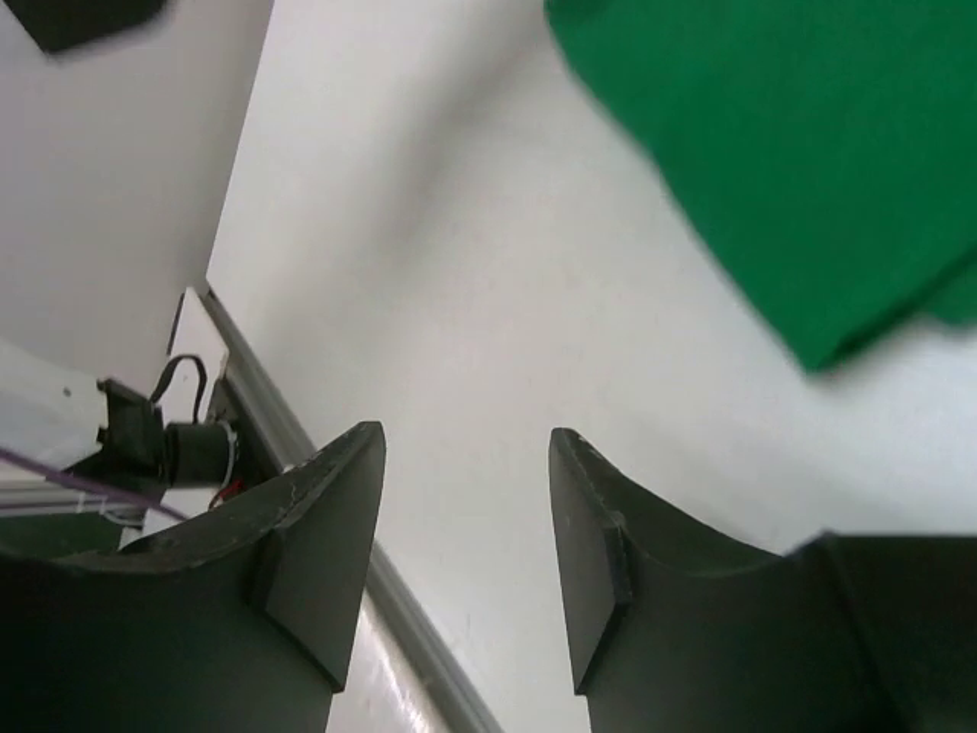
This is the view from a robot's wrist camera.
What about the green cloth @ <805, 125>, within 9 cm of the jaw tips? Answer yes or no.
No.
